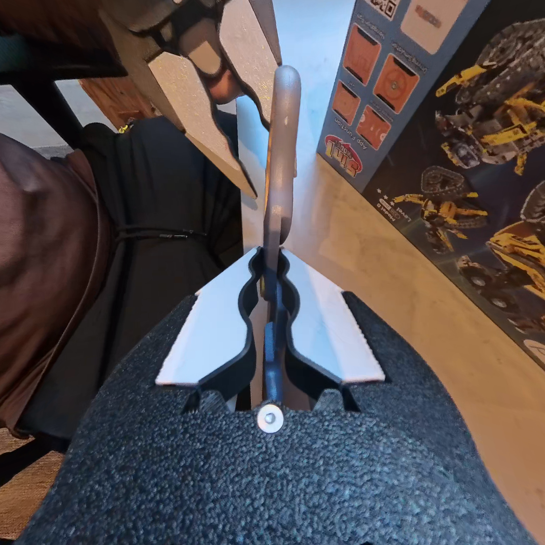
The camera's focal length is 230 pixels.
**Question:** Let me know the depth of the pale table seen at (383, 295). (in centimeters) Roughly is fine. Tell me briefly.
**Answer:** The estimated depth of the pale table seen at (383, 295) from the camera is 20 centimeters.

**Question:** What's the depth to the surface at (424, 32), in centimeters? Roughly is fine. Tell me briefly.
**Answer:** The surface at (424, 32) lies at roughly 11 centimeters from the camera.

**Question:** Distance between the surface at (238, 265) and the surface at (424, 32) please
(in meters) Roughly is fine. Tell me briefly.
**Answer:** The 3D distance between the surface at (238, 265) and the surface at (424, 32) comes to 0.14 meters.

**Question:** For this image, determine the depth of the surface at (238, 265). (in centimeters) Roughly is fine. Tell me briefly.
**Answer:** The range from the camera to the surface at (238, 265) is 11 centimeters.

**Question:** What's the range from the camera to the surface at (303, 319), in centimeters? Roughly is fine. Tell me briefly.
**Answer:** The depth of the surface at (303, 319) is 8 centimeters.

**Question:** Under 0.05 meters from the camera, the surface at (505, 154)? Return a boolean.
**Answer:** False

